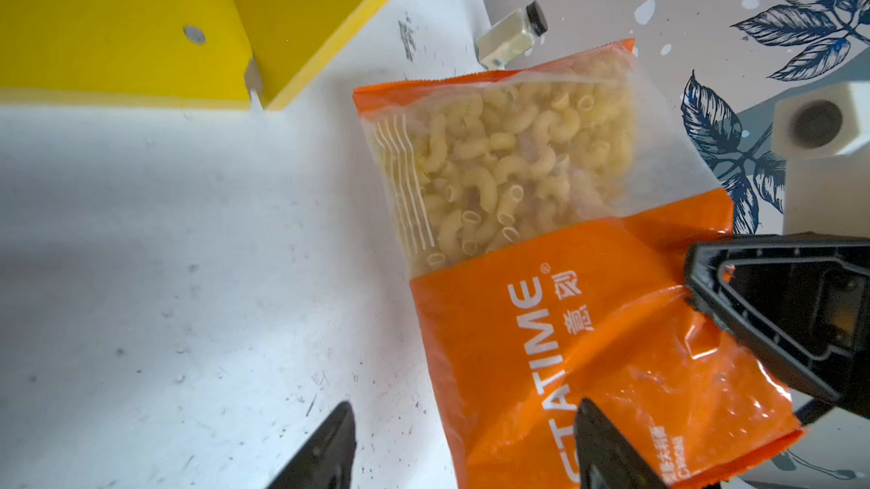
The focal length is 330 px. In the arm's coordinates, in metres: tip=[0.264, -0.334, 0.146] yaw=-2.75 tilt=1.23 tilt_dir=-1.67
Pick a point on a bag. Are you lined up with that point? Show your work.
Bag: pixel (554, 194)
Going straight down, the gripper lands at: (251, 416)
Offset right in the image ≈ 0.061 m
Offset up in the image ≈ 0.099 m
Image right, in the arm's axes = (cos(yaw), sin(yaw)) = (cos(-2.75), sin(-2.75)) = (-0.924, -0.382)
Image up, in the arm's axes = (-sin(yaw), cos(yaw)) = (0.382, -0.924)
Move = offset right × image right + offset up × image up = 0.061 × (-0.924, -0.382) + 0.099 × (0.382, -0.924) = (-0.019, -0.115) m
Goal = tip + move = (0.264, -0.334) + (-0.019, -0.115) = (0.245, -0.449) m
Distance to move = √((-0.019)² + (-0.115)²) = 0.117 m
Lined up (within 0.02 m)? 0.117 ≥ 0.02, so no
